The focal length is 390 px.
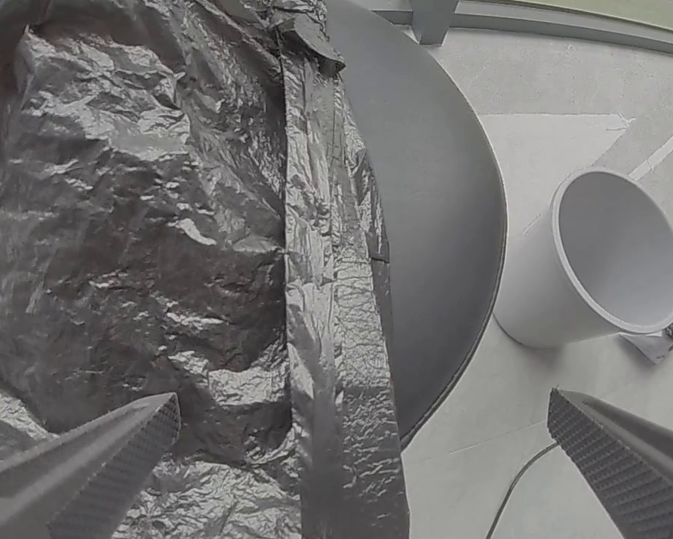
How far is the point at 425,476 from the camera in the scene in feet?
1.741

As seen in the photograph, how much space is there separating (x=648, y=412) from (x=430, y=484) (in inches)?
16.64

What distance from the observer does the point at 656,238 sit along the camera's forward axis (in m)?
0.443

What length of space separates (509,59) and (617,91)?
35.4 cm

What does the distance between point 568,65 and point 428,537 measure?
114.0 centimetres

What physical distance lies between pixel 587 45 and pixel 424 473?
1232 mm

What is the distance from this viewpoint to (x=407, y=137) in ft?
0.581

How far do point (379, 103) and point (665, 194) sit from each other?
967 mm

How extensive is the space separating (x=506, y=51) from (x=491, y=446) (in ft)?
3.033

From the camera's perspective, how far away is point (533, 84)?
834mm

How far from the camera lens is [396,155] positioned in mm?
173

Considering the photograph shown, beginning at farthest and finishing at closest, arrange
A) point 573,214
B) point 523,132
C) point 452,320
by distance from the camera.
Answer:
point 523,132 → point 573,214 → point 452,320

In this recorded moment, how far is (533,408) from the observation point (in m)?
0.571

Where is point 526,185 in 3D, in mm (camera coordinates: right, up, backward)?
(381, 160, -719)

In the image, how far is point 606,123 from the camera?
2.671ft

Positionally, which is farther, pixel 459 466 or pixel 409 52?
pixel 459 466

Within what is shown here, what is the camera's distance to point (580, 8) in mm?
889

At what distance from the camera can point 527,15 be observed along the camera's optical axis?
0.867 m

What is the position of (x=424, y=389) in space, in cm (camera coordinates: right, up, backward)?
(3.1, -4.4, -14.0)

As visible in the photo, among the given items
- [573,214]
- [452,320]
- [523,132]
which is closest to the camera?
[452,320]

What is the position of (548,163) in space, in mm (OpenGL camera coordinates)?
(454, 216, -745)

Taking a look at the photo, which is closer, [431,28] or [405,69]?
[405,69]

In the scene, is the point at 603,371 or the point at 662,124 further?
the point at 662,124
